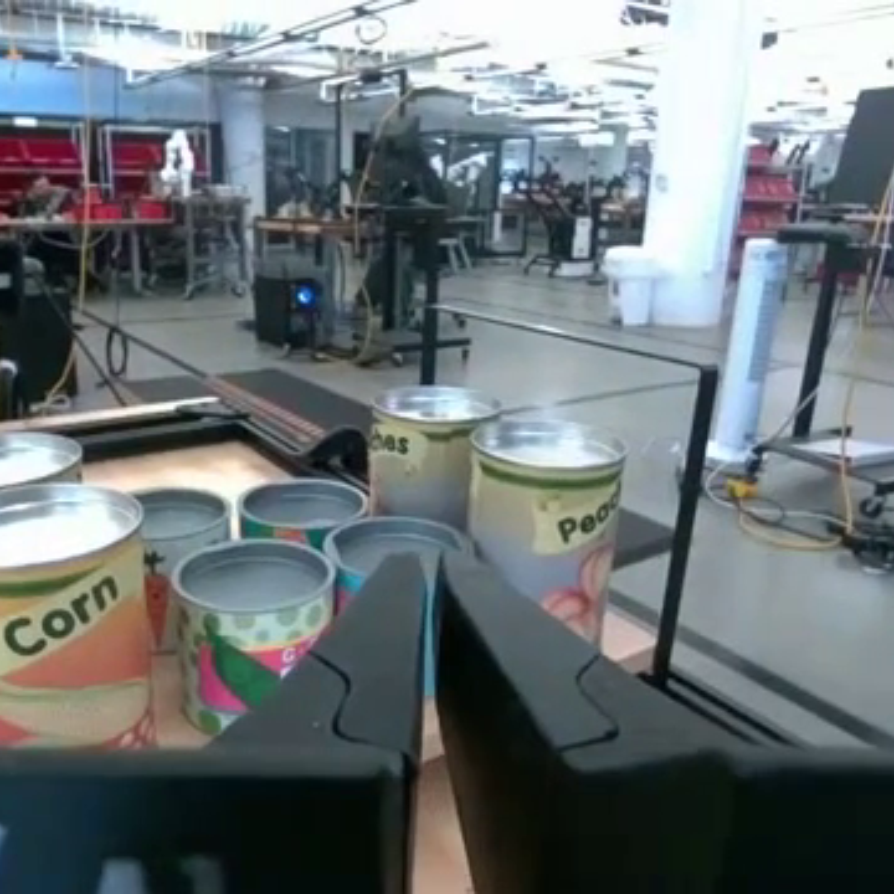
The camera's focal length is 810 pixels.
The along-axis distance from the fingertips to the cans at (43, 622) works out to 11.5 cm.
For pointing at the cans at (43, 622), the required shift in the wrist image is down.
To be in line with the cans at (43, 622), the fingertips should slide 10.5 cm to the left.
